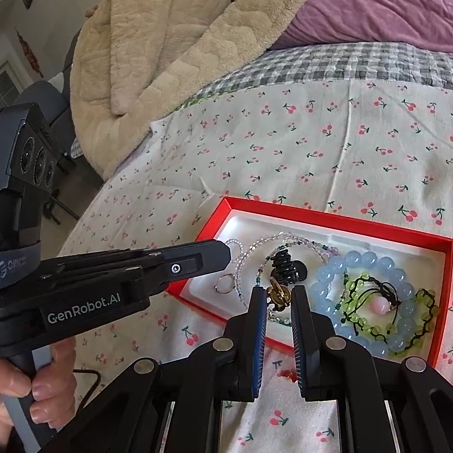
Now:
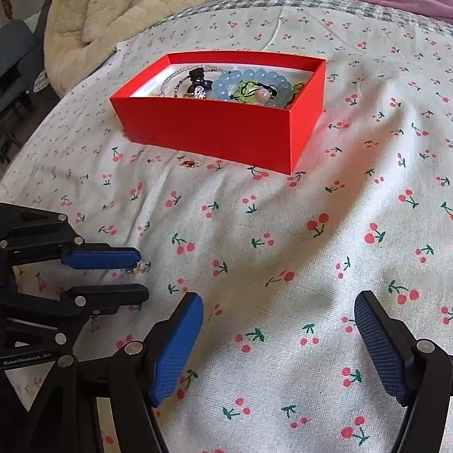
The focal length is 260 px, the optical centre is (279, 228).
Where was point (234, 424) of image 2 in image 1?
out of view
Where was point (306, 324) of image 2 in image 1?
out of view
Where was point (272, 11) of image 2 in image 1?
[338, 89]
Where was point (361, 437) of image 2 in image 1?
out of view
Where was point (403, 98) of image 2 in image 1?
out of view
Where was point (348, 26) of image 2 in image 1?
[434, 108]
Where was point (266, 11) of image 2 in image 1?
[328, 88]
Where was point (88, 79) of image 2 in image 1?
[126, 168]
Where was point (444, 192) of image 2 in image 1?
out of view
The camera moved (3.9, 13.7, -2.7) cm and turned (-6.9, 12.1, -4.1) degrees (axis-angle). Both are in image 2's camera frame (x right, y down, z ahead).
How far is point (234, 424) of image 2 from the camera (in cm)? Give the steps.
Same point in image 1: out of view, so can't triangulate
Estimated depth ≈ 10.0 cm
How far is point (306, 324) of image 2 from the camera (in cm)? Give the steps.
Same point in image 1: out of view, so can't triangulate
Estimated depth ≈ 12.5 cm
